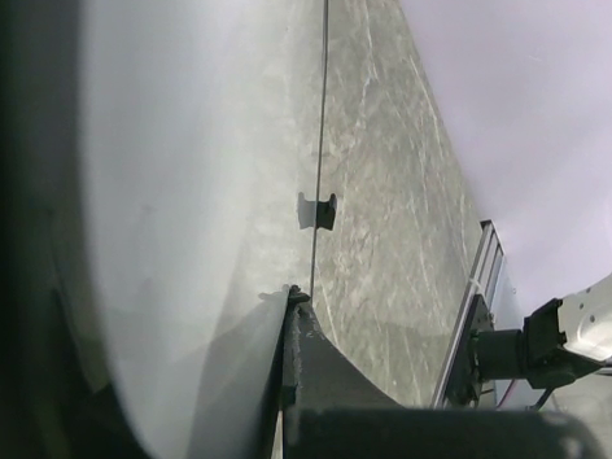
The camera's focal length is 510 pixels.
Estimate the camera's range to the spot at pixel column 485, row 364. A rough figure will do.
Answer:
Approximately 64 centimeters.
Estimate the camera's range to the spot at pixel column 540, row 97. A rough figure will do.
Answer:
Approximately 75 centimeters.
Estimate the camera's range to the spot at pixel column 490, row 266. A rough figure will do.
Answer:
Approximately 83 centimeters.
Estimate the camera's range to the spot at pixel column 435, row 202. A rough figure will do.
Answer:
Approximately 68 centimeters.
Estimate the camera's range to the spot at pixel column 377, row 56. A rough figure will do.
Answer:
Approximately 61 centimeters.
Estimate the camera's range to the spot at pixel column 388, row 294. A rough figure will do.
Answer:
Approximately 51 centimeters.
